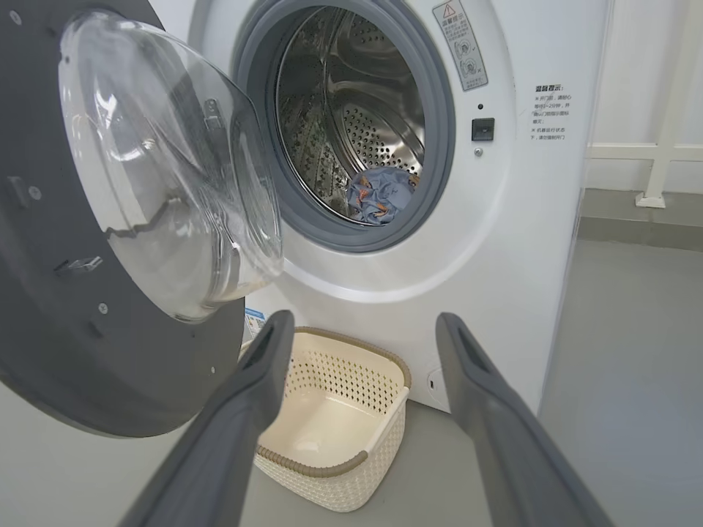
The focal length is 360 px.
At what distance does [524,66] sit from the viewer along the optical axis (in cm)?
30.0

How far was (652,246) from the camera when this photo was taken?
88.0 centimetres

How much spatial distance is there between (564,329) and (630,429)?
0.216 metres

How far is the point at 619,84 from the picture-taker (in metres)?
0.865

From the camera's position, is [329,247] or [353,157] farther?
[353,157]

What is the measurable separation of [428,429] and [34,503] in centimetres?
63.8

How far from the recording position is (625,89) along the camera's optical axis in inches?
33.97

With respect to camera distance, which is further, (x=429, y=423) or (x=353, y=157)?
(x=353, y=157)

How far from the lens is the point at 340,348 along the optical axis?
1.997 feet

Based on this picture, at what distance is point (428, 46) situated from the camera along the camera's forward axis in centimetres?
34.4

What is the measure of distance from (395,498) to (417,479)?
0.042 metres

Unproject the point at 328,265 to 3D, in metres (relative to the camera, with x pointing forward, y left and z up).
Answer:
(0.568, 0.035, -0.003)

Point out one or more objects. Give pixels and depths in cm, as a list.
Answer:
- basket (340, 380): 63.9 cm
- white rail (662, 154): 84.6 cm

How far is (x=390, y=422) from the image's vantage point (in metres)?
0.448

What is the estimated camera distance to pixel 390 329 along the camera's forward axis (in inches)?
21.27

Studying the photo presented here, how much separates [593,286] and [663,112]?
474 millimetres

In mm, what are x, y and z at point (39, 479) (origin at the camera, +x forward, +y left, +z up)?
(588, 531, -367)
